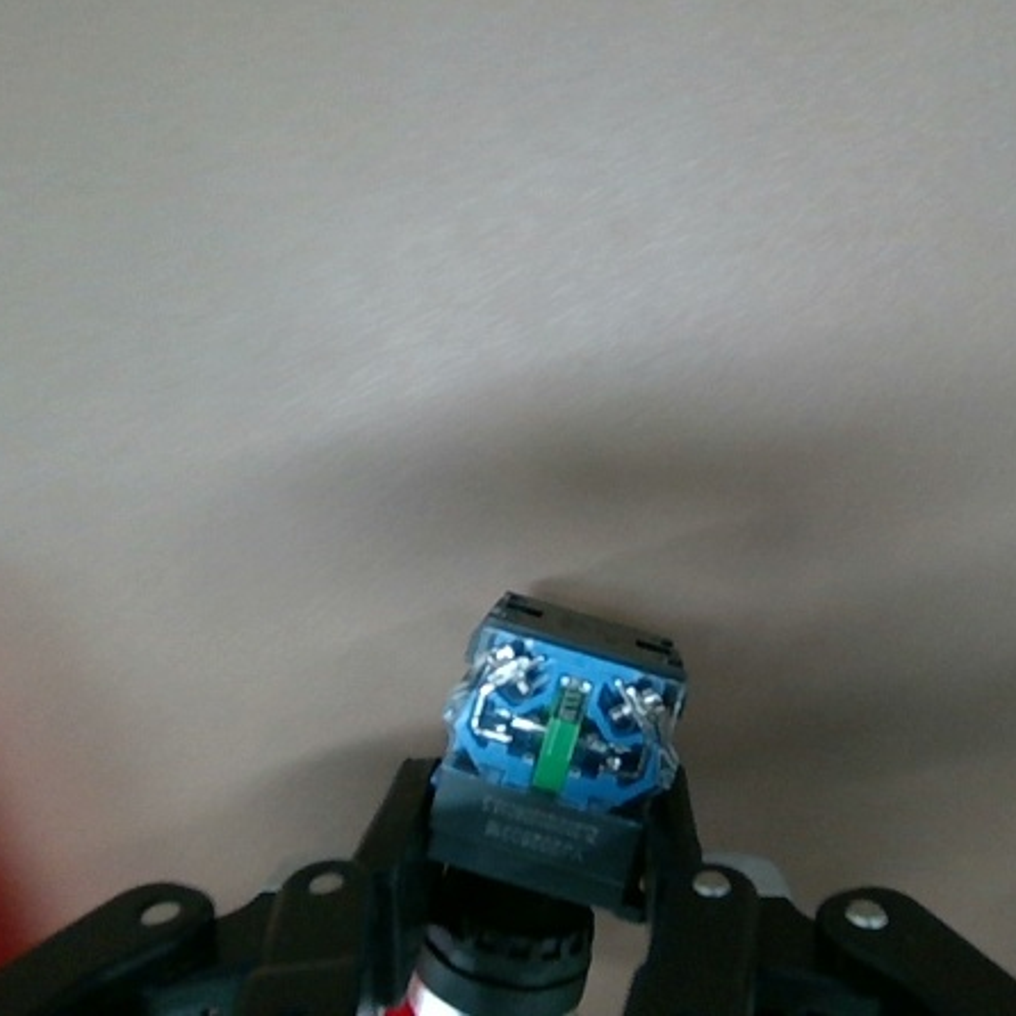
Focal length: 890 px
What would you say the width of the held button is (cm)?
approximately 3.8 centimeters

